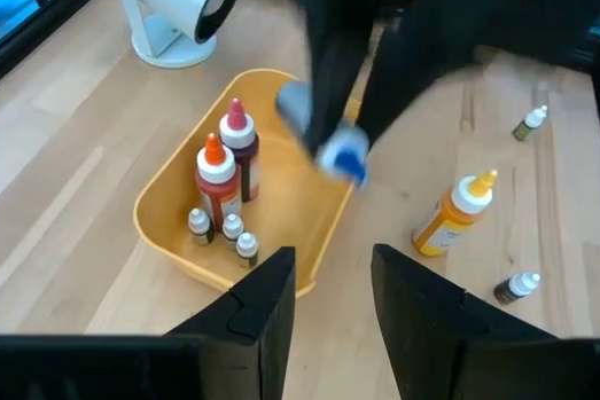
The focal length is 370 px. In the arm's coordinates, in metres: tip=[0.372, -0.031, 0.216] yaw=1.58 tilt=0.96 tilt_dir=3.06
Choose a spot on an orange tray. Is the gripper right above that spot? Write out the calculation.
Orange tray: pixel (168, 196)
Going straight down, the gripper lands at: (281, 381)
Offset right in the image ≈ -0.099 m
Offset up in the image ≈ 0.123 m
Image right, in the arm's axes = (cos(yaw), sin(yaw)) = (cos(1.58), sin(1.58)) = (-0.009, 1.000)
Image up, in the arm's axes = (-sin(yaw), cos(yaw)) = (-1.000, -0.009)
Move = offset right × image right + offset up × image up = -0.099 × (-0.009, 1.000) + 0.123 × (-1.000, -0.009) = (-0.122, -0.100) m
New position = tip + move = (0.372, -0.031) + (-0.122, -0.100) = (0.250, -0.131) m
Length of the move = √((-0.122)² + (-0.100)²) = 0.158 m
Lined up (within 0.02 m)? 0.158 ≥ 0.02, so no
